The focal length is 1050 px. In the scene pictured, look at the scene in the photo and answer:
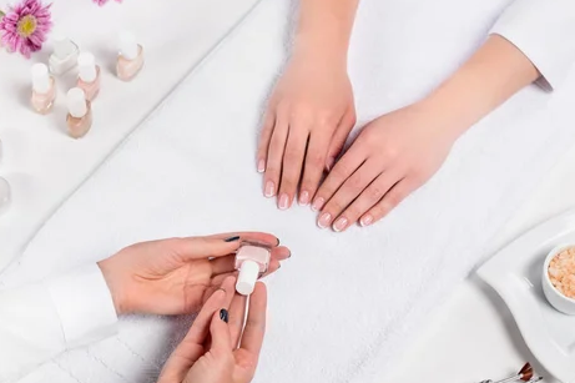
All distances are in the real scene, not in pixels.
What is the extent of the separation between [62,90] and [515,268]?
575mm

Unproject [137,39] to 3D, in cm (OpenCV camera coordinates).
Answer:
(-19, -19, 132)

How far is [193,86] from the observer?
1.27 metres

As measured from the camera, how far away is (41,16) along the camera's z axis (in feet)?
4.10

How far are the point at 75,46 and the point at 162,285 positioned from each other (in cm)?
34

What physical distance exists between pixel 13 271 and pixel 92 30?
1.15 feet

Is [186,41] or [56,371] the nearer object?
[56,371]

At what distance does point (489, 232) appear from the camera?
3.96ft

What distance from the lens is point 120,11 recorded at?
134cm

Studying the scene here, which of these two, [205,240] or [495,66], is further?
[495,66]

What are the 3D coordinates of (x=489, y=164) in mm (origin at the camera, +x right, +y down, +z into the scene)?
(242, -33, 1257)

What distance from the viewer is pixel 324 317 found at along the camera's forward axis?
3.73 ft

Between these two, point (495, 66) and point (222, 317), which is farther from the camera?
point (495, 66)

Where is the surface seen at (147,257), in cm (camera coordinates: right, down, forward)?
(-14, 7, 108)

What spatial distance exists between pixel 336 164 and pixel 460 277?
0.19 meters

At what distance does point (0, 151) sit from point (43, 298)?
239mm

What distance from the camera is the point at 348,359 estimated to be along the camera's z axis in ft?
3.67

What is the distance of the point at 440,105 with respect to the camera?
49.7 inches

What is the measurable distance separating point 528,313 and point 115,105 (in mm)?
544

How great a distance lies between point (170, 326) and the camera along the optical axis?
1112mm

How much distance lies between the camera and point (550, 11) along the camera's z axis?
1314 mm
